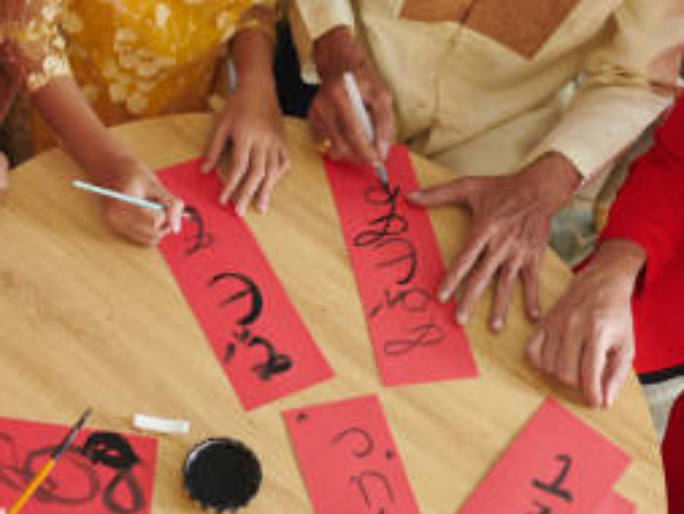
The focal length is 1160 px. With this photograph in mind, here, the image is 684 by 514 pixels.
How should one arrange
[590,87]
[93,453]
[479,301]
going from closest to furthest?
[93,453], [479,301], [590,87]

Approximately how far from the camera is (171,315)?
138 centimetres

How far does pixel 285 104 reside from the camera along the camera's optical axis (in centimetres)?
200

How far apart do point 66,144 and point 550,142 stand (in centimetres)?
68

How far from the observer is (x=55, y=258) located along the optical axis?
1393 millimetres

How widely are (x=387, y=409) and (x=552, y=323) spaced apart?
25 centimetres

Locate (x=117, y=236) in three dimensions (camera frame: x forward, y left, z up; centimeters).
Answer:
(143, 28, 2)

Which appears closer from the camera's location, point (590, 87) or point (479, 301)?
point (479, 301)

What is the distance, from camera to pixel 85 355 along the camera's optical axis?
1323mm

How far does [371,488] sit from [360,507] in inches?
1.0

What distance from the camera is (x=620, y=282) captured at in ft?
5.08

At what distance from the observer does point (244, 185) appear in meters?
1.50

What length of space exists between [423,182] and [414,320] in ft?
0.75

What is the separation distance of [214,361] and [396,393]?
0.21 metres

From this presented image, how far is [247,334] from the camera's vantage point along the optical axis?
138cm

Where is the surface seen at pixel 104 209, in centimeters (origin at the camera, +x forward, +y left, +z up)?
(144, 30, 6)

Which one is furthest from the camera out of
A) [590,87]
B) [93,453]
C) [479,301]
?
[590,87]

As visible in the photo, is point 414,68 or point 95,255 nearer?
point 95,255

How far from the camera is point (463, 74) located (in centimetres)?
184

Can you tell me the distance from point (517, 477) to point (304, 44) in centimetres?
78

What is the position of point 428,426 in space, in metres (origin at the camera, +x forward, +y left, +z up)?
(1.36, -0.09, -0.19)

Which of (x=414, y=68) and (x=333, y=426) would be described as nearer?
(x=333, y=426)

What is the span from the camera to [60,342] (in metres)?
1.33
